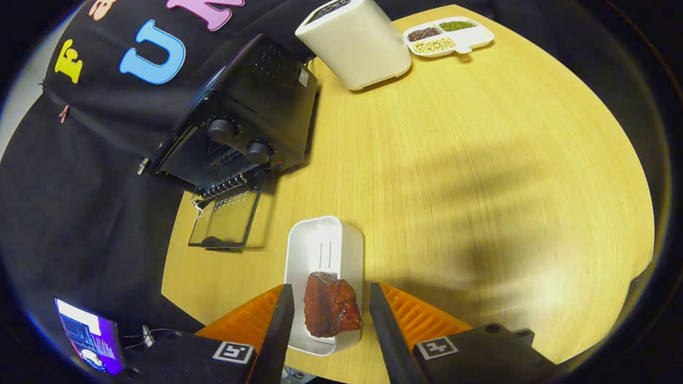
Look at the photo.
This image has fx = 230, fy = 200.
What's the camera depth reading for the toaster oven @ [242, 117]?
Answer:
About 25.7 cm
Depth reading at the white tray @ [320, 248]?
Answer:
About 24.9 cm
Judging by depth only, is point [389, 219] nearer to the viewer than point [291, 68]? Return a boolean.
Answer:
True
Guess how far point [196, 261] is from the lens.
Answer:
About 45.8 cm
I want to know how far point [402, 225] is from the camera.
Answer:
About 22.7 cm
